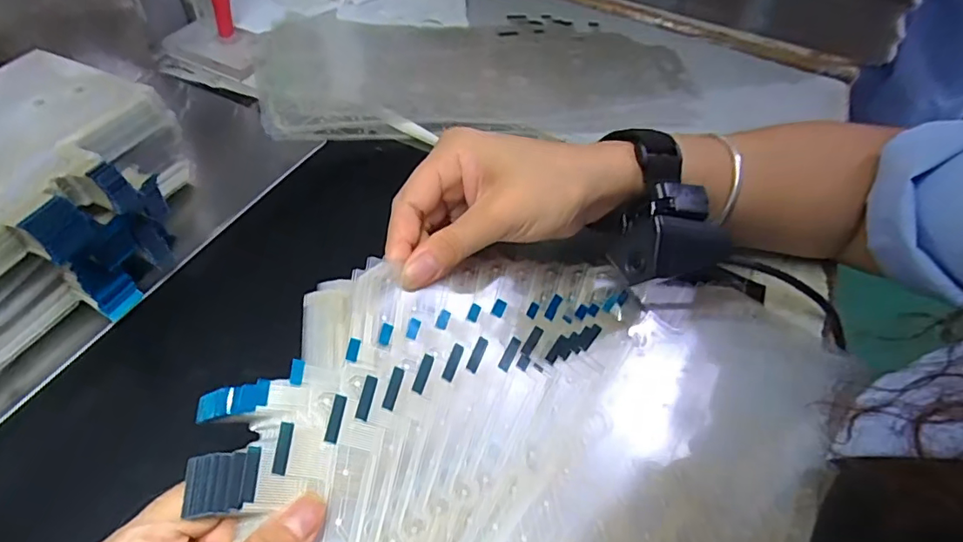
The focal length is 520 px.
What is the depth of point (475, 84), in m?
0.46
